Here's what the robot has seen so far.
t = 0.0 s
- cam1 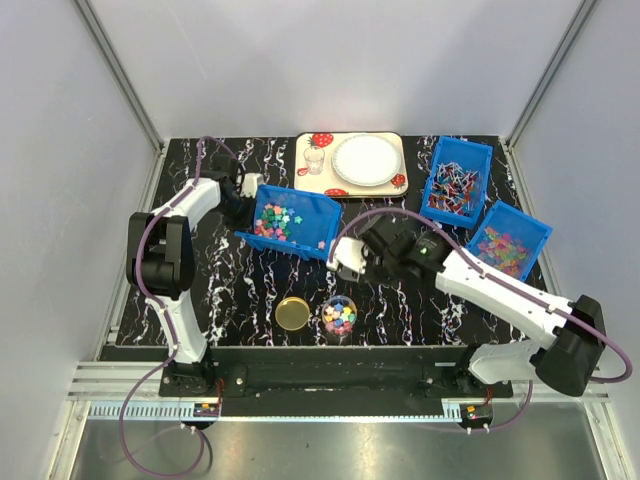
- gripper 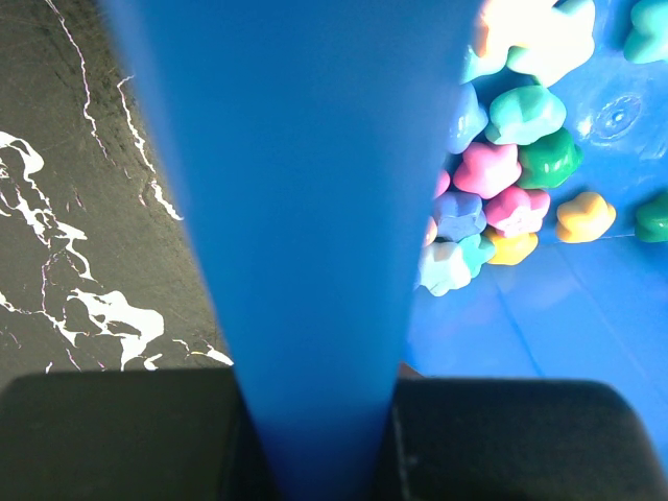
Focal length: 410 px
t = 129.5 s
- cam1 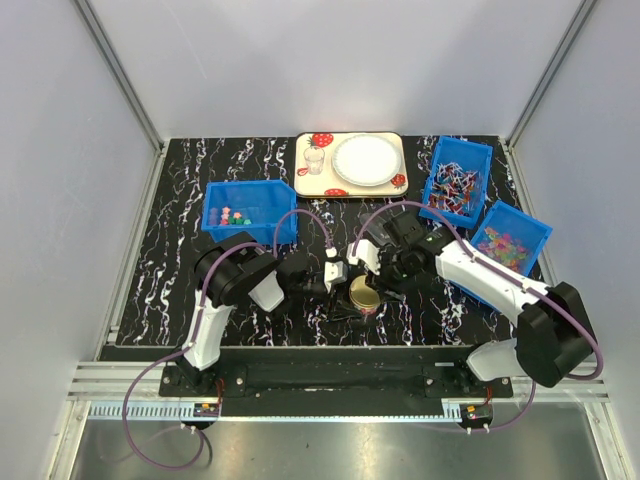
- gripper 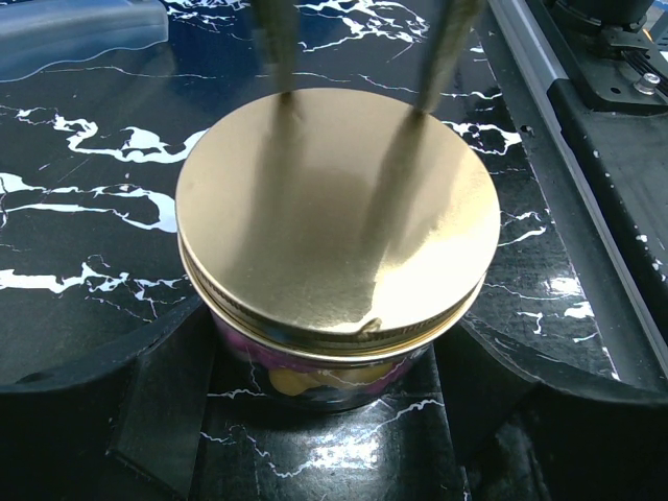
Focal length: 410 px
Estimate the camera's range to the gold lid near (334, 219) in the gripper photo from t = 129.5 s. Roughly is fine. 10 centimeters.
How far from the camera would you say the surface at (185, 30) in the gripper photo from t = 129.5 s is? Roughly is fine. 25 centimeters.
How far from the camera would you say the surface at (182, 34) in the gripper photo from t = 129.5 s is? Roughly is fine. 24 centimeters.
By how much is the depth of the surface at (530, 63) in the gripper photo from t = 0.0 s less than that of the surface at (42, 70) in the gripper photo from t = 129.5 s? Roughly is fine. 9 centimeters.
